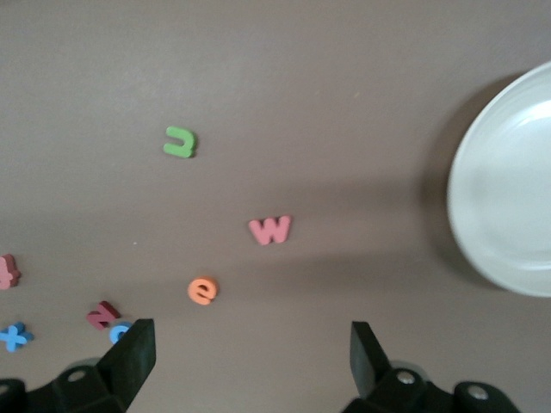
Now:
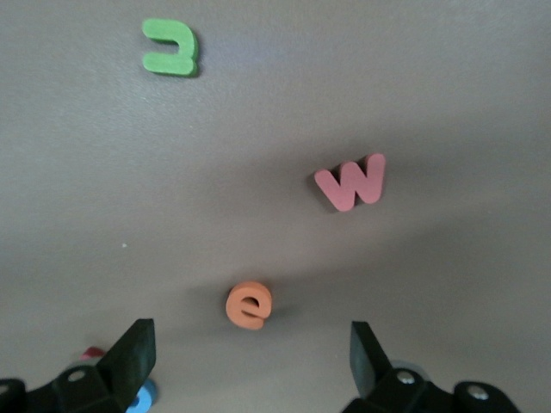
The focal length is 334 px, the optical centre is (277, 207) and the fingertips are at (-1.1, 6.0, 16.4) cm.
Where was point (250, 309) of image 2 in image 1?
[202, 292]
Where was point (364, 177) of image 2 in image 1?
[278, 227]
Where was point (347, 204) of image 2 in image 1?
[266, 241]
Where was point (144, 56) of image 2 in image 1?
[164, 144]
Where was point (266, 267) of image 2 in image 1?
[215, 269]
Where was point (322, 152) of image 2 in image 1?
[257, 210]
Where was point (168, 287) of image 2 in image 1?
[155, 272]
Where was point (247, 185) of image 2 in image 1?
[211, 222]
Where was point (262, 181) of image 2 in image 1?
[219, 221]
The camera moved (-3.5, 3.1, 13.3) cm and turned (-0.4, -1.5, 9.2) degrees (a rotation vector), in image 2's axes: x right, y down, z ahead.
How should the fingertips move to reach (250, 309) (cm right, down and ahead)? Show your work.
Same point in image 1: (202, 292)
Lens distortion: small
Without the rotation = (202, 292) rotated by (0.4, 1.5, -9.2) degrees = (225, 299)
Disparity in x = 225 - 250 = -25 px
Pixels from centre = 225 - 277 = -52 px
Depth = (focal length × move right - pixels from centre × move ahead) / disparity = (334 × (-3.5) - (-52) × 13.3) / (-25) = (-1169 - (-691.6)) / (-25) = -477.4 / (-25) = 19.1 cm
Right of the camera = (x - centre x) × depth / focal length = (250 - 277) × 19.1 / 334 = -1.5 cm
Down from the camera = (y - centre y) × depth / focal length = (309 - 207) × 19.1 / 334 = 5.8 cm
Offset = (right, down, depth) - fingertips = (-1.5, 5.8, 19.1) - (-1.1, 6.0, 16.4) = (-0.4, -0.2, 2.7) cm
If I closed now, would that point be between the fingertips? no
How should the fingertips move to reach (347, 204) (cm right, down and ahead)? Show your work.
Same point in image 1: (266, 241)
Lens distortion: small
Without the rotation = (266, 241) rotated by (0.4, 1.5, -9.2) degrees = (280, 239)
Disparity in x = 280 - 347 = -67 px
Pixels from centre = 280 - 277 = 3 px
Depth = (focal length × move right - pixels from centre × move ahead) / disparity = (334 × (-3.5) - 3 × 13.3) / (-67) = (-1169 - 39.9) / (-67) = -1208.9 / (-67) = 18.0 cm
Right of the camera = (x - centre x) × depth / focal length = (347 - 277) × 18.0 / 334 = 3.8 cm
Down from the camera = (y - centre y) × depth / focal length = (204 - 207) × 18.0 / 334 = -0.2 cm
Offset = (right, down, depth) - fingertips = (3.8, -0.2, 18.0) - (-1.1, 6.0, 16.4) = (4.9, -6.2, 1.6) cm
If I closed now, would that point be between the fingertips? no
